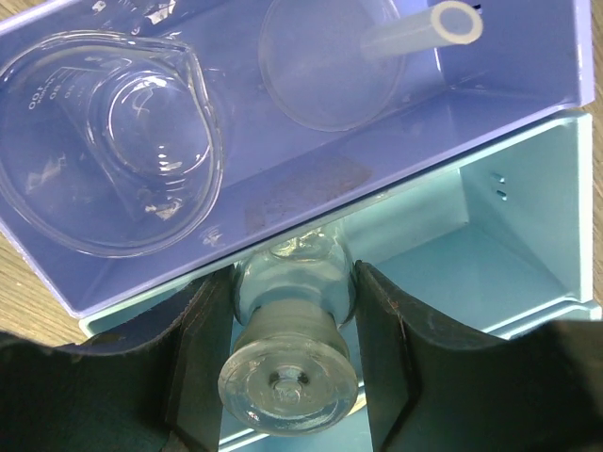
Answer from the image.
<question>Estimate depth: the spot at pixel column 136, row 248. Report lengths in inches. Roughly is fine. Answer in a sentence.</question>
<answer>The spot at pixel column 136, row 248 lies at roughly 4 inches from the camera.</answer>
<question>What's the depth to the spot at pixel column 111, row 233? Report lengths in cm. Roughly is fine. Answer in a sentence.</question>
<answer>From the viewpoint of this photo, the spot at pixel column 111, row 233 is 11 centimeters away.</answer>
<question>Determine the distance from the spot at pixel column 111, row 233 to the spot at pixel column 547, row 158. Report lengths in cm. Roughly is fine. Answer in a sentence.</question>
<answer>The distance of the spot at pixel column 111, row 233 from the spot at pixel column 547, row 158 is about 14 centimeters.</answer>
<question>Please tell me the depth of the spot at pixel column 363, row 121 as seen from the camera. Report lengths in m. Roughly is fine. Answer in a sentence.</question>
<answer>From the viewpoint of this photo, the spot at pixel column 363, row 121 is 0.17 meters away.</answer>
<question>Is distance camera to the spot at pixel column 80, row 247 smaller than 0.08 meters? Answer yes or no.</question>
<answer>no</answer>
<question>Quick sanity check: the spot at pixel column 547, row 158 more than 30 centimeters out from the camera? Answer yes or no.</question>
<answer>no</answer>
